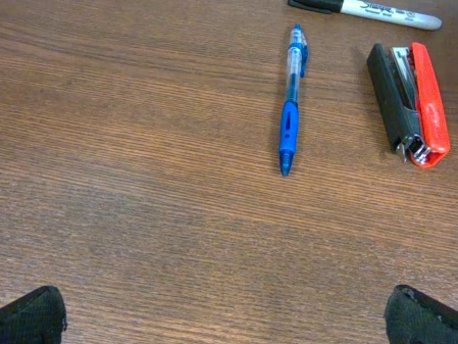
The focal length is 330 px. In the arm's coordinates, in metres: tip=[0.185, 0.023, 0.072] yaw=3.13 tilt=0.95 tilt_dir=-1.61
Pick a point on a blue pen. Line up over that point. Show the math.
Blue pen: pixel (297, 50)
Spot straight below the gripper: (220, 328)
Error right in the image ≈ 0.056 m
Error up in the image ≈ 0.198 m
Image right, in the arm's axes = (cos(yaw), sin(yaw)) = (cos(3.13), sin(3.13)) = (-1.000, 0.012)
Image up, in the arm's axes = (-sin(yaw), cos(yaw)) = (-0.012, -1.000)
Move = error right * image right + error up * image up = 0.056 * (-1.000, 0.012) + 0.198 * (-0.012, -1.000) = (-0.058, -0.197) m
New position = tip + move = (0.185, 0.023) + (-0.058, -0.197) = (0.127, -0.174) m
Length of the move = sqrt((-0.058)^2 + (-0.197)^2) = 0.205 m
Lined up before moving (within 0.02 m)? 0.205 >= 0.02, so no
